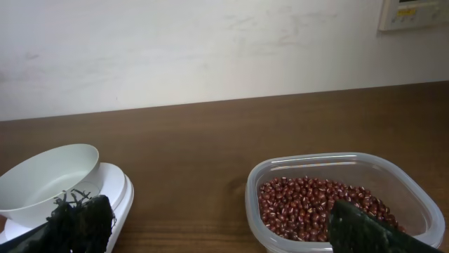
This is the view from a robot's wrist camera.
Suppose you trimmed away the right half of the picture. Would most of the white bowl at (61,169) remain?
yes

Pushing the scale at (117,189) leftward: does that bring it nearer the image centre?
no

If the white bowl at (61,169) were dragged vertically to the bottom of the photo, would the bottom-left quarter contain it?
yes

